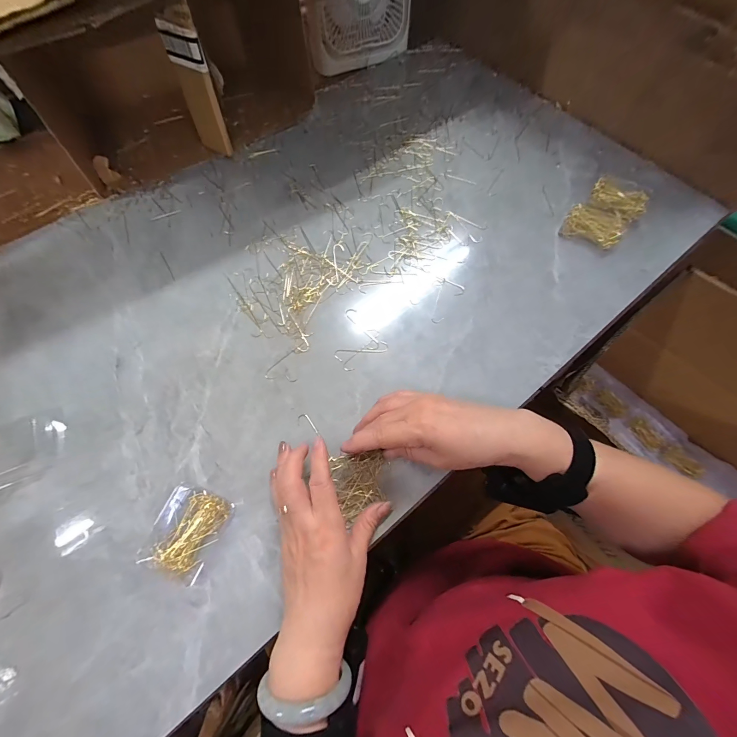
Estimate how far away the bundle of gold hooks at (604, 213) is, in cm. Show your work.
Edges: (559, 233), (648, 196)
True size: about 13.2 cm
Apparent size = sqrt((648 - 559)^2 + (233 - 196)^2) = 96 px
Focal length: about 320 px
Distance from the camera = focal length * true size / apparent size = 320 * 13.2 / 96 = 44.0 cm
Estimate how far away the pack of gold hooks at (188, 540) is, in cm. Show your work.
Edges: (208, 491), (163, 572)
True size: about 8.7 cm
Apparent size = sqrt((208 - 163)^2 + (572 - 491)^2) = 93 px
Distance from the camera = focal length * true size / apparent size = 320 * 8.7 / 93 = 29.9 cm
